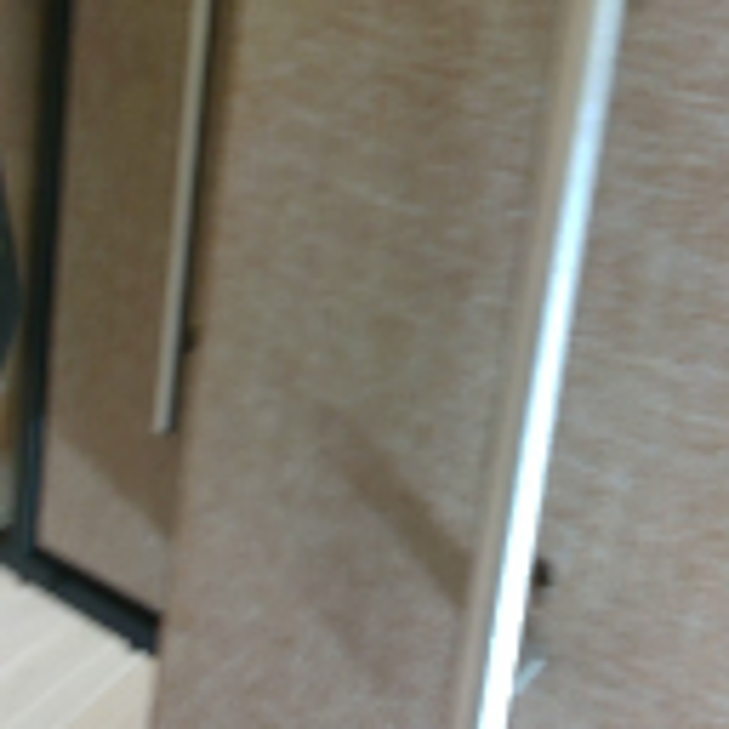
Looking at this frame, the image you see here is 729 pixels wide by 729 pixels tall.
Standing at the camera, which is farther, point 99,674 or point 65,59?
point 99,674

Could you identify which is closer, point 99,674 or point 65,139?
point 65,139

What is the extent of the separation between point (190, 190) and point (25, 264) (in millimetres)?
121

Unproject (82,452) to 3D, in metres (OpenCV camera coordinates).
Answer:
(-0.170, 0.040, 0.425)

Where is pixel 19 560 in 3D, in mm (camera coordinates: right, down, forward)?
(-213, 92, 438)

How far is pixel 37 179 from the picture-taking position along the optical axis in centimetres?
43.0

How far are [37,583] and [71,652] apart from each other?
0.127 metres

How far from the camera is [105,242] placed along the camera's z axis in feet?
1.360

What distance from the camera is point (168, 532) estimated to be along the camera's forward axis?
1.335 feet

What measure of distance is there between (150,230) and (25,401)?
0.380ft

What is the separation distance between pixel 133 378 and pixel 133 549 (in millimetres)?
75

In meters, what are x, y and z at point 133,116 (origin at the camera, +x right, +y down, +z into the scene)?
(-0.133, -0.105, 0.406)

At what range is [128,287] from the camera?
0.408m

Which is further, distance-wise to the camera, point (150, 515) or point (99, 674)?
point (99, 674)

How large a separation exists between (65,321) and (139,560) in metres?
0.116

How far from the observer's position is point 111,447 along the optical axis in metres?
0.415

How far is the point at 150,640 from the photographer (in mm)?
409

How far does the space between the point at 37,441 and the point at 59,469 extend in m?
0.020

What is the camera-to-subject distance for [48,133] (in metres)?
0.425

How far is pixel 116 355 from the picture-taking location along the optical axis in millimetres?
411

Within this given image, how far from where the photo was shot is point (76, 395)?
425mm
